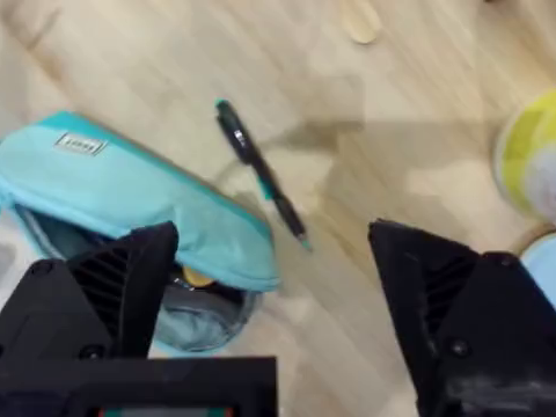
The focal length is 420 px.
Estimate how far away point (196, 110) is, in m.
0.353
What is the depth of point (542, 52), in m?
0.329
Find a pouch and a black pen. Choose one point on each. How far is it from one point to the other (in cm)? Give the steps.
Pouch: at (127, 187), depth ≈ 28.9 cm
Black pen: at (262, 173), depth ≈ 35.2 cm
Offset in the image plane ≈ 9.1 cm
Depth offset = 35.2 - 28.9 = 6.3 cm
Straight-line distance = √(offset in the image plane² + depth offset²) = √(9.1² + 6.3²) = 11.1 cm
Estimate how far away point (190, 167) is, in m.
0.360
